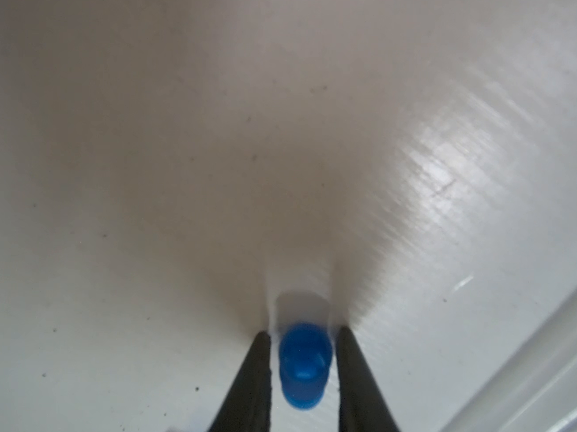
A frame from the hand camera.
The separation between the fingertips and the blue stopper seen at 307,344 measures 10 millimetres.
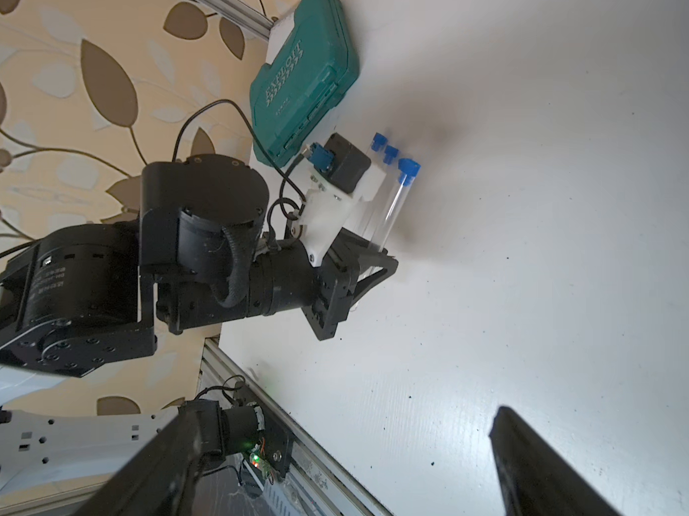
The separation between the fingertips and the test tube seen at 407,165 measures 332 millimetres.
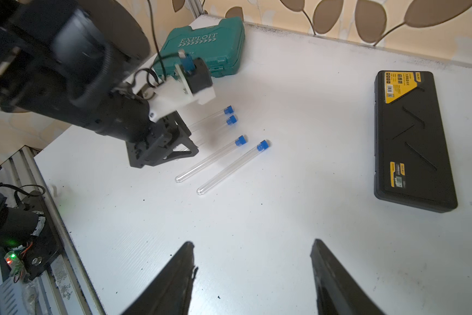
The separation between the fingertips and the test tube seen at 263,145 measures 278 millimetres.
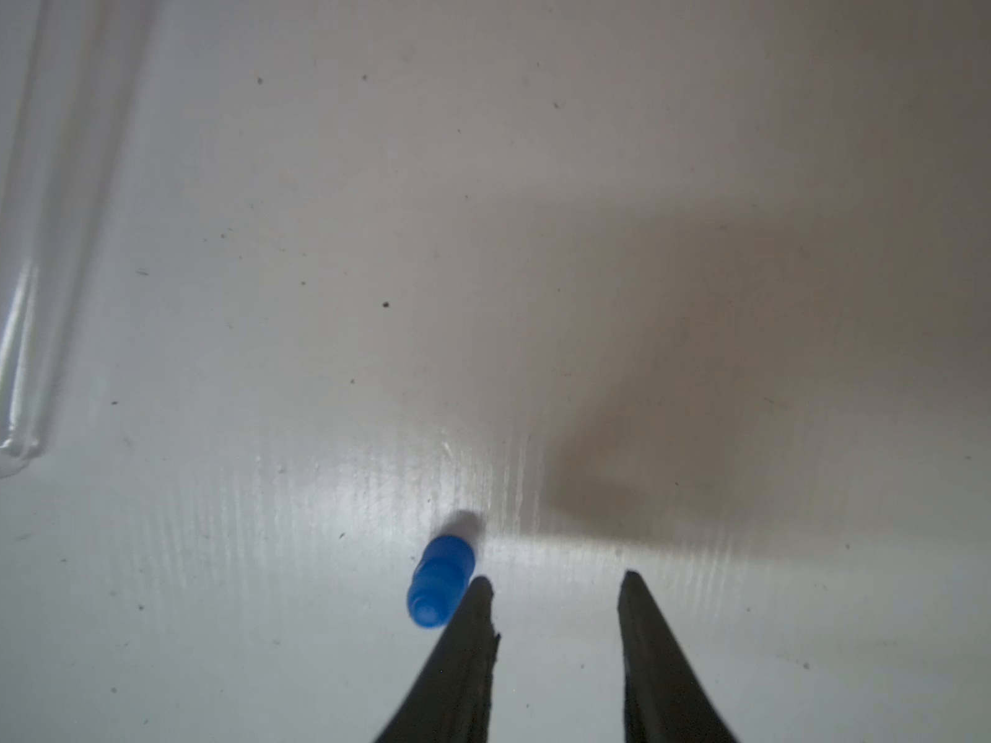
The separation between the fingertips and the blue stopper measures 31 millimetres.
